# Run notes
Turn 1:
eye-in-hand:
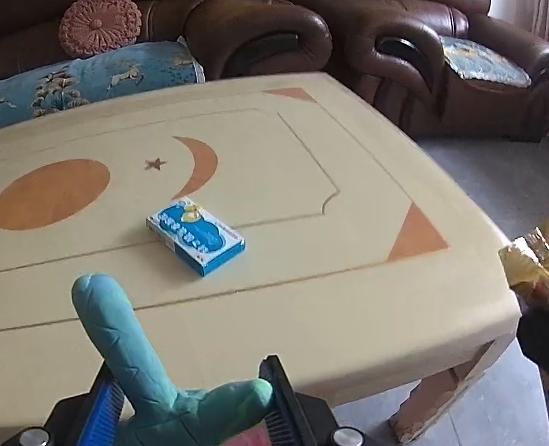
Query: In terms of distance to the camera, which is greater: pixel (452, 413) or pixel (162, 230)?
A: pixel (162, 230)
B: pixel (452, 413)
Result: B
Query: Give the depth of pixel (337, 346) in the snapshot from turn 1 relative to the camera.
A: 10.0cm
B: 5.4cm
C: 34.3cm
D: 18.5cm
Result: C
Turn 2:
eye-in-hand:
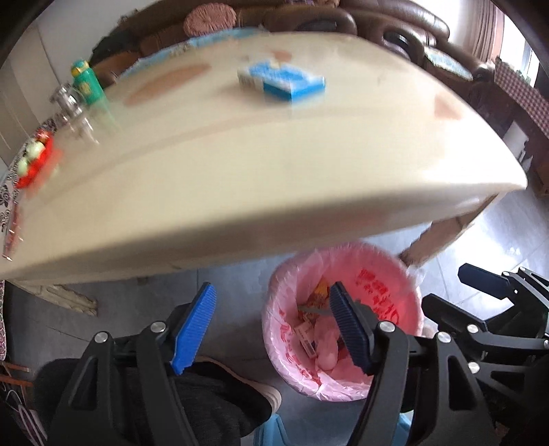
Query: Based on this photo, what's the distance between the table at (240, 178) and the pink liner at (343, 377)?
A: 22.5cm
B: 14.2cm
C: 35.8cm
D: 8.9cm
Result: C
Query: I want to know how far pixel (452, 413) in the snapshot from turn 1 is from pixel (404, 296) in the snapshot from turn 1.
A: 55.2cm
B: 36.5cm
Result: A
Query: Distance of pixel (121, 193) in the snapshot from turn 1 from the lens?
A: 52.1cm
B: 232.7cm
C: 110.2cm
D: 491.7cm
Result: A
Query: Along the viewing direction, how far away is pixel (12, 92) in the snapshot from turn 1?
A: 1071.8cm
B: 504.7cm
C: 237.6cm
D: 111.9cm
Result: D
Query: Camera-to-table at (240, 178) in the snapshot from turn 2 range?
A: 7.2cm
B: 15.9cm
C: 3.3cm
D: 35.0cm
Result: B
